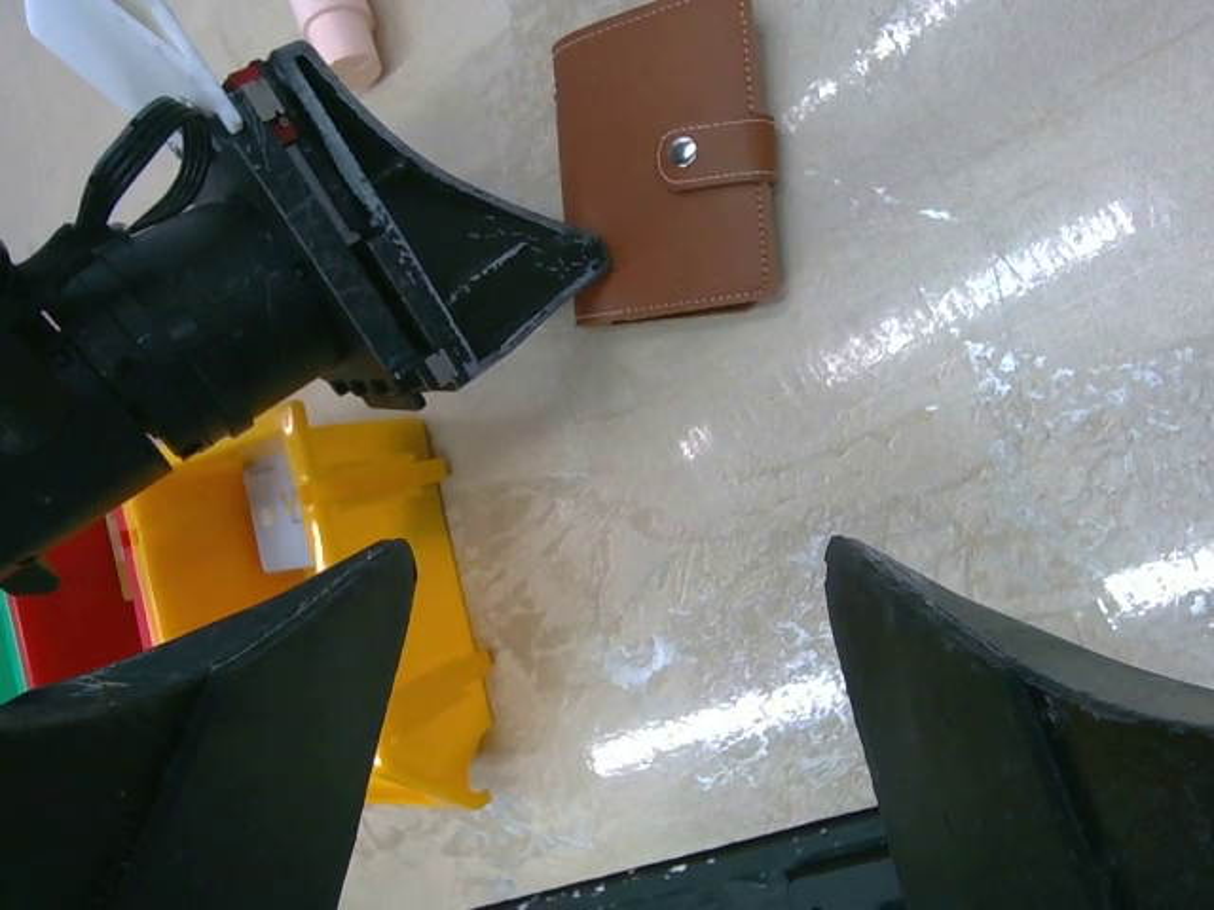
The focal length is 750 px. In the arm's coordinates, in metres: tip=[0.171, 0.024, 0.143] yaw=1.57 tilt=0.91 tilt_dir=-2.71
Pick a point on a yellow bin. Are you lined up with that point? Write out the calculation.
Yellow bin: pixel (365, 478)
Where the gripper would land if lowered straight down: (798, 490)
Gap right in the image ≈ -0.154 m
Gap up in the image ≈ 0.003 m
Image right, in the arm's axes = (cos(yaw), sin(yaw)) = (cos(1.57), sin(1.57)) = (0.001, 1.000)
Image up, in the arm's axes = (-sin(yaw), cos(yaw)) = (-1.000, 0.001)
Move = gap right × image right + gap up × image up = -0.154 × (0.001, 1.000) + 0.003 × (-1.000, 0.001) = (-0.003, -0.154) m
New position = tip + move = (0.171, 0.024) + (-0.003, -0.154) = (0.168, -0.130) m
Distance to move = √((-0.003)² + (-0.154)²) = 0.154 m
Lined up (within 0.02 m)? 0.154 ≥ 0.02, so no
